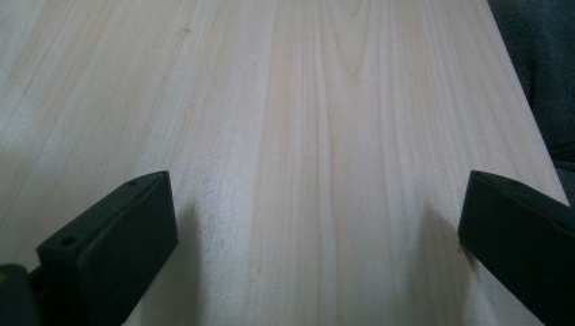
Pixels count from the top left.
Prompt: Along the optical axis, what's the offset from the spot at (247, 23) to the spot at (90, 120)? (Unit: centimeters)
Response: That's about -2.7 centimetres.

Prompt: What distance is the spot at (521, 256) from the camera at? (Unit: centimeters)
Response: 6.4 centimetres.

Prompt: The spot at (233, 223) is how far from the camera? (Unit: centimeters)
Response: Around 9.8 centimetres.

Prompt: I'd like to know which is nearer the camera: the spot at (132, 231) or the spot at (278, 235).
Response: The spot at (132, 231), it seems.

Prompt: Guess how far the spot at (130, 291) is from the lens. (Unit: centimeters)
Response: I'd say 6.5 centimetres.

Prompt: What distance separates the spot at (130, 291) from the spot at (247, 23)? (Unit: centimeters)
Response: Just about 12.5 centimetres.

